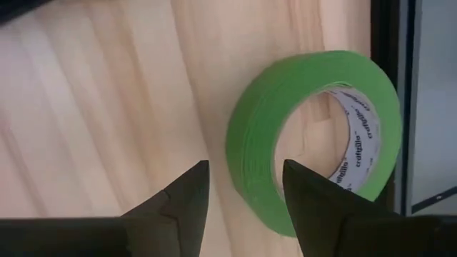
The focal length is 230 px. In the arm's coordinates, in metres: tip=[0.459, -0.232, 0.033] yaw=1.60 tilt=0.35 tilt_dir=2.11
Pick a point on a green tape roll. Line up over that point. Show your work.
Green tape roll: pixel (338, 72)
Where the gripper would land: (230, 153)
Gap right in the image: about 0.062 m
Gap up in the image: about 0.046 m
Image right, in the arm's axes = (cos(yaw), sin(yaw)) = (cos(1.60), sin(1.60)) = (-0.029, 1.000)
Image up, in the arm's axes = (-sin(yaw), cos(yaw)) = (-1.000, -0.029)
Move = gap right * image right + gap up * image up = 0.062 * (-0.029, 1.000) + 0.046 * (-1.000, -0.029) = (-0.048, 0.061) m
New position = tip + move = (0.459, -0.232) + (-0.048, 0.061) = (0.411, -0.171) m
Distance to move = sqrt((-0.048)^2 + 0.061^2) = 0.078 m
Lined up before the move (within 0.02 m)? 0.078 >= 0.02, so no
